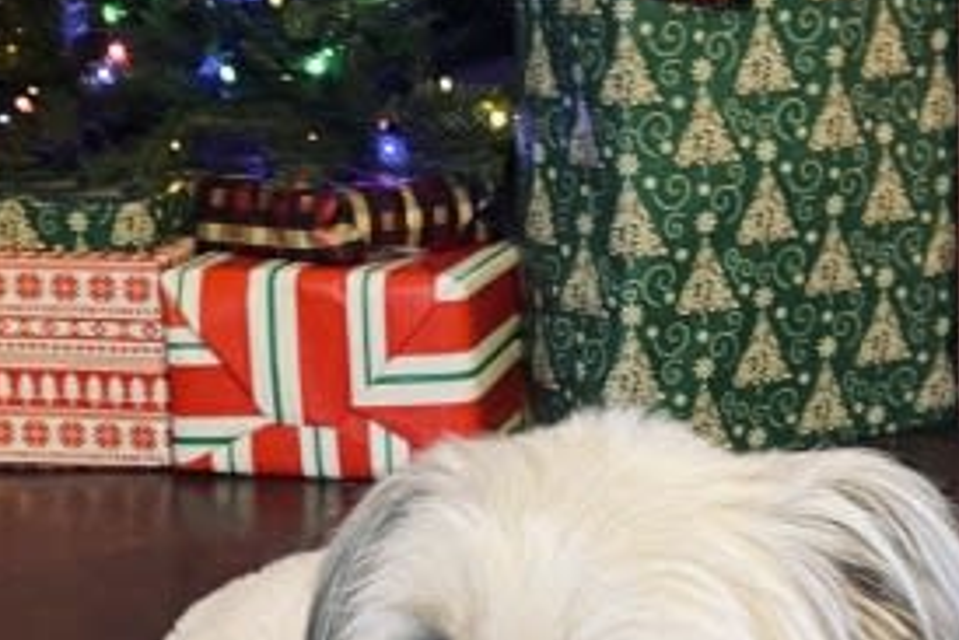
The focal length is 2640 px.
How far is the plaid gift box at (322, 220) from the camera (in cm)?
288.3
